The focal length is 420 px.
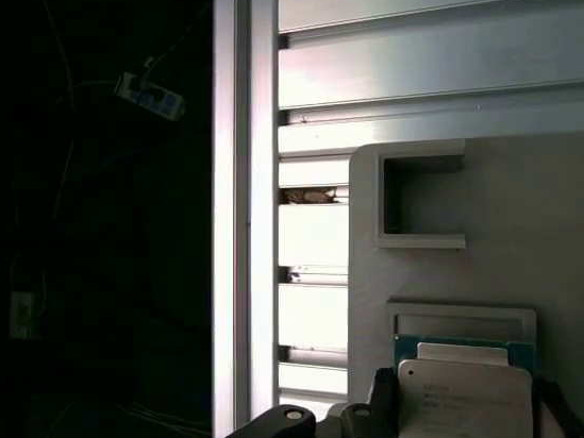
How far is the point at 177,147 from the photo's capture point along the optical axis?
1.127m

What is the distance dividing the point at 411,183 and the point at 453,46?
0.190 ft

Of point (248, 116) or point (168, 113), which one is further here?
point (168, 113)

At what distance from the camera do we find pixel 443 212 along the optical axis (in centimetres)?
16.7

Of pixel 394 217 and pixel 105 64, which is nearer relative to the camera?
pixel 394 217

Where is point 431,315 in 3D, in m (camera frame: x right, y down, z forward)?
(0.054, 0.037, 0.163)

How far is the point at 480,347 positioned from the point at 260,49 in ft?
0.522

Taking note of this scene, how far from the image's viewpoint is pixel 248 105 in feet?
0.664

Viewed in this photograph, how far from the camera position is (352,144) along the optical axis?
0.184 m

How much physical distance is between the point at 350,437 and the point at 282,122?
13.8cm

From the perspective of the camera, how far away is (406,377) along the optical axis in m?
0.154

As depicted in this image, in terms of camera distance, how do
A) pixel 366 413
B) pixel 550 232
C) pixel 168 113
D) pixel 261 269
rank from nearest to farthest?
pixel 366 413 → pixel 550 232 → pixel 261 269 → pixel 168 113

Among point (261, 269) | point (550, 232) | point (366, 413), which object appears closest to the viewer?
point (366, 413)

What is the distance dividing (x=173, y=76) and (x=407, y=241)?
3.688 feet

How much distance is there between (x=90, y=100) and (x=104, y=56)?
13.2 centimetres

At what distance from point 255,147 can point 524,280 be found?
0.412 feet

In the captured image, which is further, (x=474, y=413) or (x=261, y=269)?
(x=261, y=269)

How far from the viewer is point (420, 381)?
151 mm

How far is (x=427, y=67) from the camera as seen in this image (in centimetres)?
17.5

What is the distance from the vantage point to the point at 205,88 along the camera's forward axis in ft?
3.643

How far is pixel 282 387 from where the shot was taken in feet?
0.646

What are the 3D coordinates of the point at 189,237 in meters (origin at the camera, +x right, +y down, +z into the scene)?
(-0.270, 0.049, 1.107)

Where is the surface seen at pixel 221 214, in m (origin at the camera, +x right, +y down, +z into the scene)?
(-0.034, -0.002, 0.202)
